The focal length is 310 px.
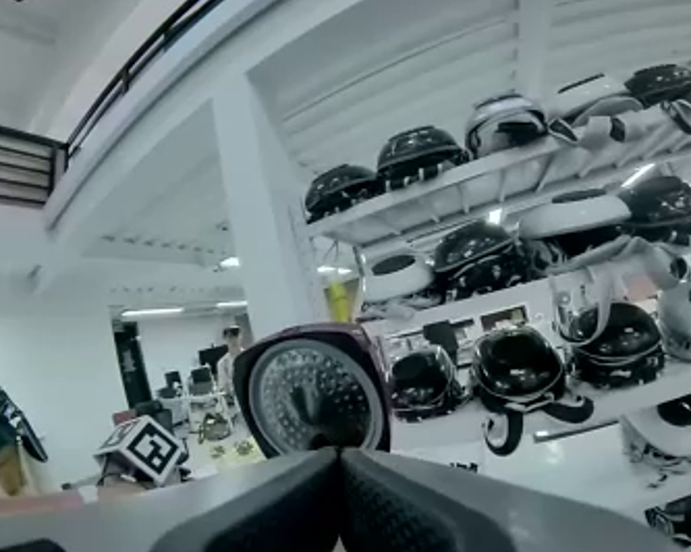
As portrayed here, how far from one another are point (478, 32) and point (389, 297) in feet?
5.796

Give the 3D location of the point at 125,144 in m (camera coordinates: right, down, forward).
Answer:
(-1.385, -0.860, 1.693)

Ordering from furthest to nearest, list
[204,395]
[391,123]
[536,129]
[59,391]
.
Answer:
[204,395]
[59,391]
[391,123]
[536,129]

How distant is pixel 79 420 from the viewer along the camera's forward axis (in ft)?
9.802

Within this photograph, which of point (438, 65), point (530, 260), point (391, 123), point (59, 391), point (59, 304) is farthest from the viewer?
point (59, 304)

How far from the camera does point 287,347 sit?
1.582ft

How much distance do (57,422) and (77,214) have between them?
2711 mm

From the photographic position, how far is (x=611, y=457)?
98.1cm

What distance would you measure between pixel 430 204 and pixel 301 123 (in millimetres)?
1342

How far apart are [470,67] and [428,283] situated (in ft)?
5.781

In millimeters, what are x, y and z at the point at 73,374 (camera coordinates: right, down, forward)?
(-3468, 1197, 3124)

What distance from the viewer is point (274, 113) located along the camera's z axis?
1.456m

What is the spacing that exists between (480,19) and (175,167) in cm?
206.4

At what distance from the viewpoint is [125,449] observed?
10.93 inches

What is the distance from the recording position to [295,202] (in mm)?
1291

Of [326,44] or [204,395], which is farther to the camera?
[204,395]

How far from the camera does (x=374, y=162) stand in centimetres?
302.2

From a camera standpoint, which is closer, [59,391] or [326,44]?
[326,44]

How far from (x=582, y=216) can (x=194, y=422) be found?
6383mm

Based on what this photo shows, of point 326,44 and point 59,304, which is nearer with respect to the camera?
point 326,44

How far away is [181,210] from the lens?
2899 mm

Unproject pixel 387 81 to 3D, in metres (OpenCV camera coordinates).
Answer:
(0.279, -1.306, 1.944)

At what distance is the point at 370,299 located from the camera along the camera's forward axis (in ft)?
3.799
